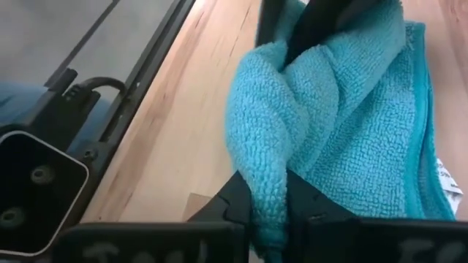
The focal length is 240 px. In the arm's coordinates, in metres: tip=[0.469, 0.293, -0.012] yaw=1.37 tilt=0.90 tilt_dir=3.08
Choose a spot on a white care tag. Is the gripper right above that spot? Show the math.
White care tag: at (454, 193)
Where the gripper would land: (258, 172)
Error right in the picture ~ 0.082 m
Error up in the picture ~ -0.011 m
Picture right, in the arm's axes = (cos(yaw), sin(yaw)) = (cos(1.37), sin(1.37)) = (0.199, 0.980)
Picture up, in the arm's axes = (-sin(yaw), cos(yaw)) = (-0.980, 0.199)
Move = error right * picture right + error up * picture up = 0.082 * (0.199, 0.980) + (-0.011) * (-0.980, 0.199) = (0.027, 0.078) m
Goal = tip + move = (0.469, 0.293) + (0.027, 0.078) = (0.496, 0.371) m
Distance to move = sqrt(0.027**2 + 0.078**2) = 0.083 m
Lined up (within 0.02 m)? 0.083 >= 0.02, so no
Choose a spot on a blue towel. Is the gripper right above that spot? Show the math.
Blue towel: at (330, 116)
Where the gripper would land: (258, 172)
Error right in the picture ~ 0.037 m
Error up in the picture ~ 0.026 m
Picture right, in the arm's axes = (cos(yaw), sin(yaw)) = (cos(1.37), sin(1.37)) = (0.199, 0.980)
Picture up, in the arm's axes = (-sin(yaw), cos(yaw)) = (-0.980, 0.199)
Move = error right * picture right + error up * picture up = 0.037 * (0.199, 0.980) + 0.026 * (-0.980, 0.199) = (-0.018, 0.041) m
Goal = tip + move = (0.469, 0.293) + (-0.018, 0.041) = (0.451, 0.334) m
Distance to move = sqrt((-0.018)**2 + 0.041**2) = 0.045 m
Lined up (within 0.02 m)? 0.045 >= 0.02, so no
